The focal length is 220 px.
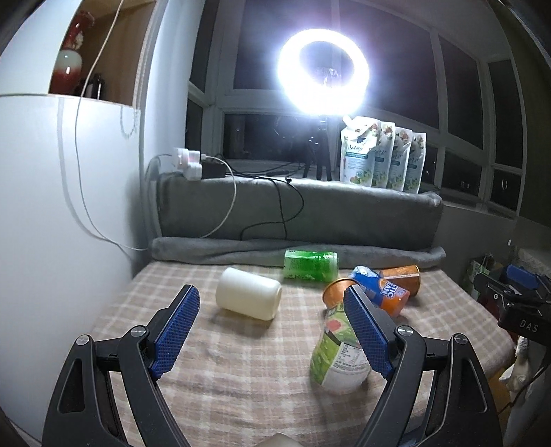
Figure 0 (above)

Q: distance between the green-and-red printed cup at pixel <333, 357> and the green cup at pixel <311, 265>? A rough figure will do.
25 centimeters
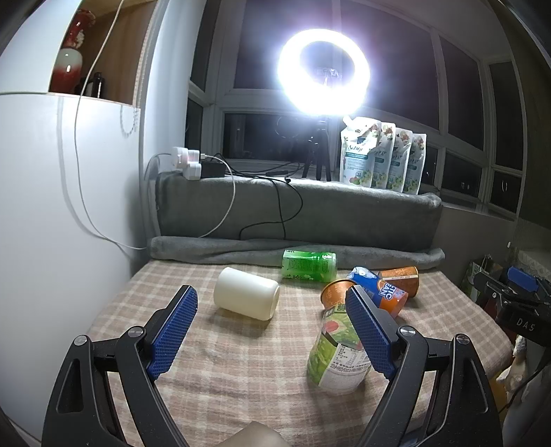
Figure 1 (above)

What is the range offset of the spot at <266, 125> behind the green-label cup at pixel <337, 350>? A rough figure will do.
99 centimeters
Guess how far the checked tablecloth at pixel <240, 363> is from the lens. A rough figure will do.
24 centimeters
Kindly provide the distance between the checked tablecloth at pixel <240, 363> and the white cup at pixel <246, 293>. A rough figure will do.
11 centimeters
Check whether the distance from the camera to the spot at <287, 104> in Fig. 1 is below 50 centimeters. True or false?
false
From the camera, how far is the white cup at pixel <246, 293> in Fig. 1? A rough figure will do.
31 centimeters
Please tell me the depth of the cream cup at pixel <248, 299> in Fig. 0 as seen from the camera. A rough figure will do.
31 centimeters
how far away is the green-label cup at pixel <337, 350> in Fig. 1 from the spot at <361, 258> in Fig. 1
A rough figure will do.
35 centimeters
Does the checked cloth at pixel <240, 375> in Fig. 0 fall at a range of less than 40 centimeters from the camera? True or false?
true
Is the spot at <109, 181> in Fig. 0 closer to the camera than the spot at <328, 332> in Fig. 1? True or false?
false
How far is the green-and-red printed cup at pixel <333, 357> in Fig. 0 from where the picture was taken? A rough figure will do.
19 centimeters
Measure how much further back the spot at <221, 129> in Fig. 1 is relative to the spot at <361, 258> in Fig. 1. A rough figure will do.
64 centimeters
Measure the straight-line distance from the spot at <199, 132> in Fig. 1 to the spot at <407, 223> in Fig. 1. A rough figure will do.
107 centimeters
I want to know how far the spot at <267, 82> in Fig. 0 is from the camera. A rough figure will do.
104 centimeters
